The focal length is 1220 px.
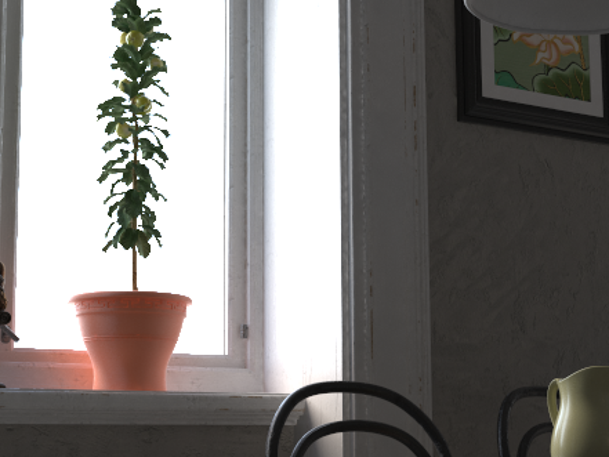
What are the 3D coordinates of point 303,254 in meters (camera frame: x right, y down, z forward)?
(0.00, 0.06, 2.80)

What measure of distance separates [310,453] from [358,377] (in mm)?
231

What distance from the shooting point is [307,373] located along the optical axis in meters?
2.74

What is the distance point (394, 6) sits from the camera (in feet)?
9.17

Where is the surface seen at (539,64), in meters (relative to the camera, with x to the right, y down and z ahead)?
(0.58, -0.40, 3.01)

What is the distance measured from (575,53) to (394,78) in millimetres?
584

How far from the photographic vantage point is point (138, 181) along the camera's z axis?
8.86 feet

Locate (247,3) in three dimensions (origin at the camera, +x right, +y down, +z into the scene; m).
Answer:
(-0.14, -0.56, 3.09)

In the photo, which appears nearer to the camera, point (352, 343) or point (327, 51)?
point (352, 343)

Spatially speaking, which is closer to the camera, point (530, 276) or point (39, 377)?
point (39, 377)

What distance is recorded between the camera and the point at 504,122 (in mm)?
2929

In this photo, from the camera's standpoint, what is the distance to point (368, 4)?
2.75 meters

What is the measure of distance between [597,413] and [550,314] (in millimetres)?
1134

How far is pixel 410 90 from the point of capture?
109 inches

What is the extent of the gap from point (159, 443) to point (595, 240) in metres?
1.20

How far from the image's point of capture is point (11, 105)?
276 cm

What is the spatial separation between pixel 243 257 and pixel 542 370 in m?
0.77

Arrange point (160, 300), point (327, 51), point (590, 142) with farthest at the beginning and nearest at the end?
point (590, 142)
point (327, 51)
point (160, 300)

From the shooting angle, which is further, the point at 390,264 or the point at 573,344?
the point at 573,344

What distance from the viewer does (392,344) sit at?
2647mm

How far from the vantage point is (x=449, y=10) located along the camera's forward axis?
115 inches

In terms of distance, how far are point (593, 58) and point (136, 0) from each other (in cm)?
116

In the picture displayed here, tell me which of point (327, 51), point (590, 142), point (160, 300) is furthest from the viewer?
point (590, 142)
